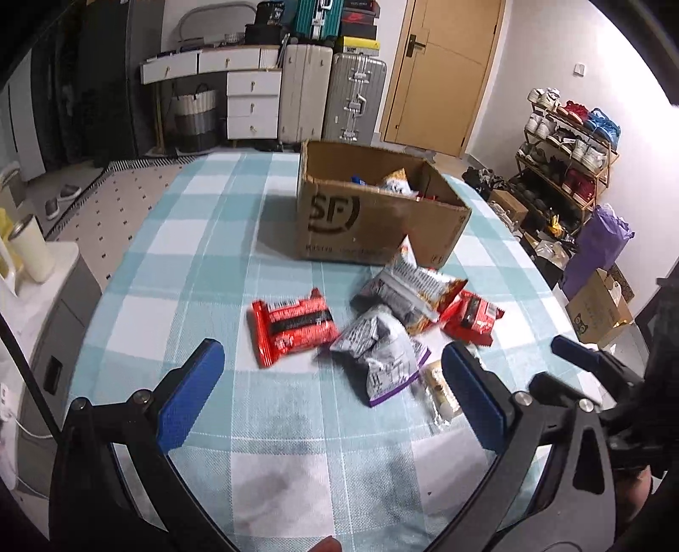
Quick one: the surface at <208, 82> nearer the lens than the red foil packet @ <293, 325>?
no

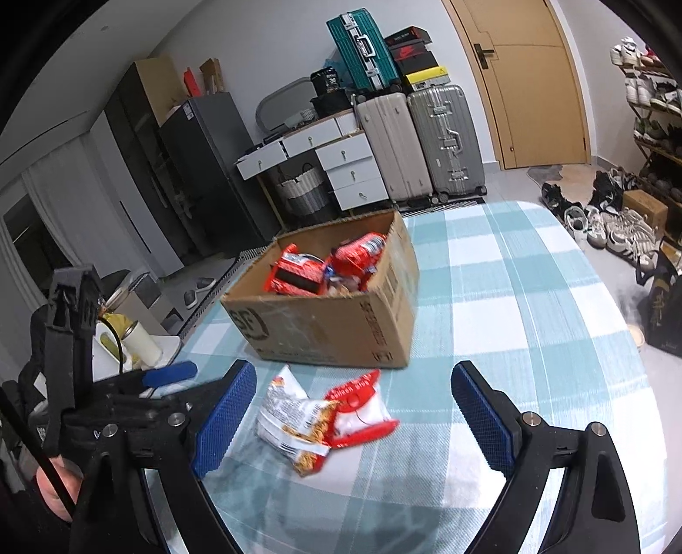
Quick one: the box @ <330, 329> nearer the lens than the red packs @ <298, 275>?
yes

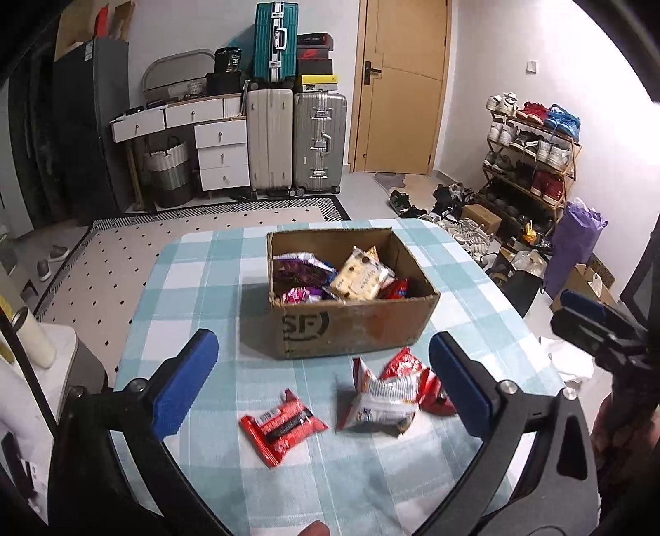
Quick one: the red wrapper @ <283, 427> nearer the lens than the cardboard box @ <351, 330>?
yes

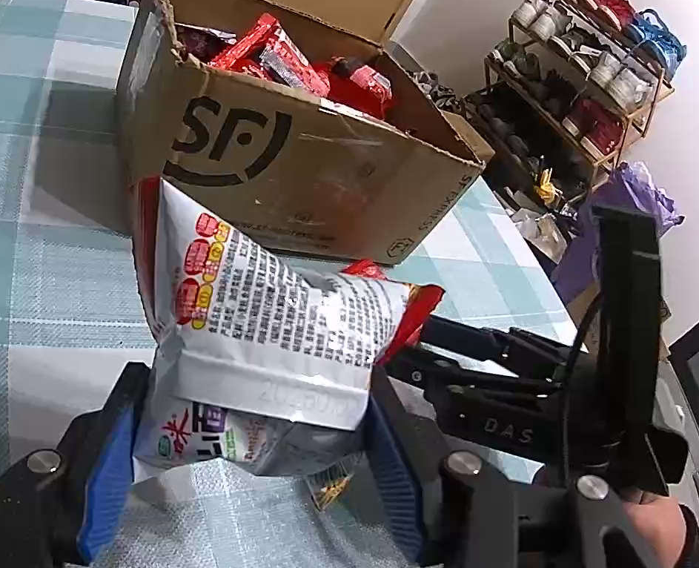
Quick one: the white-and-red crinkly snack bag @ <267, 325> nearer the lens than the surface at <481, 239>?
yes

